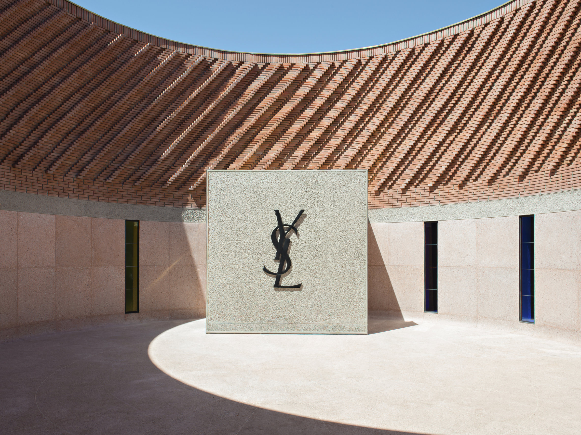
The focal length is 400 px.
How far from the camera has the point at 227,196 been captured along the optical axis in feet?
32.2

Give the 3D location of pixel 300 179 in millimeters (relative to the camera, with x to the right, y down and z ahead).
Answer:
(248, -920, 9830)

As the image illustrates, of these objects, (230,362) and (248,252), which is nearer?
(230,362)

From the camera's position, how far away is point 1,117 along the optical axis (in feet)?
29.3

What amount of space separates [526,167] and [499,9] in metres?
4.65

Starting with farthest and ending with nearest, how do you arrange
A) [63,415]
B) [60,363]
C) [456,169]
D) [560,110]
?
[456,169], [560,110], [60,363], [63,415]

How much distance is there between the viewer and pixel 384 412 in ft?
16.6

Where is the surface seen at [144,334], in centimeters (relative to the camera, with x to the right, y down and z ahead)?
(-349, 280, 965)

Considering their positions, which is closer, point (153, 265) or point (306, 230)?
point (306, 230)

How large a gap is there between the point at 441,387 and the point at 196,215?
8.71 metres

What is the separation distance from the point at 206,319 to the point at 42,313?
3896 millimetres

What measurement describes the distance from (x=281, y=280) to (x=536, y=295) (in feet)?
19.8

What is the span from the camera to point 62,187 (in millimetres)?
10143

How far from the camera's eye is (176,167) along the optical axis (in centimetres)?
1230

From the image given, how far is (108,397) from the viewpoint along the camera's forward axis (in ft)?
18.0

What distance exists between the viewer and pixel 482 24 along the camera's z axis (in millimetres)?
11432

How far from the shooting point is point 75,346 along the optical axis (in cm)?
836

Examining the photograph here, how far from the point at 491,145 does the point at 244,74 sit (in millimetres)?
7714

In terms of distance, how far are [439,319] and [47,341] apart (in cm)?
985

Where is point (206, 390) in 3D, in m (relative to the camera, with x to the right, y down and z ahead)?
(-1.21, 2.47, 5.78)

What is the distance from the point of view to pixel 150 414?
4932 millimetres

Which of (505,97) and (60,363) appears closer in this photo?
(60,363)

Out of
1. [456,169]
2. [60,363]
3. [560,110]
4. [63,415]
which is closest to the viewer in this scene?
[63,415]
